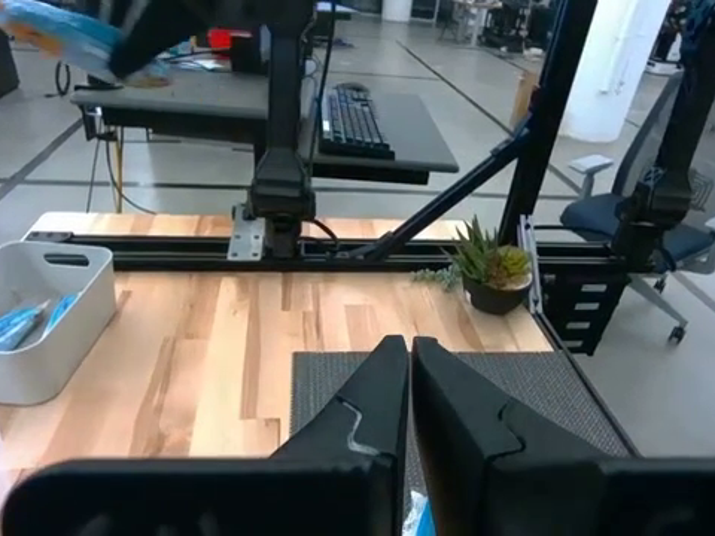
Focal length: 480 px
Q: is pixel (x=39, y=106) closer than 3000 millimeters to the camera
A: no
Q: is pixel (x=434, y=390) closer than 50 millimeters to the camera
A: no
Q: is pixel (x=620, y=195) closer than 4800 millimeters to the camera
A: yes
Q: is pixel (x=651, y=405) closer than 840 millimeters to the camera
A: no
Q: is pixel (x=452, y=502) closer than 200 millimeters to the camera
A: yes
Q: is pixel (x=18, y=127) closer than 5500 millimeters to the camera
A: yes
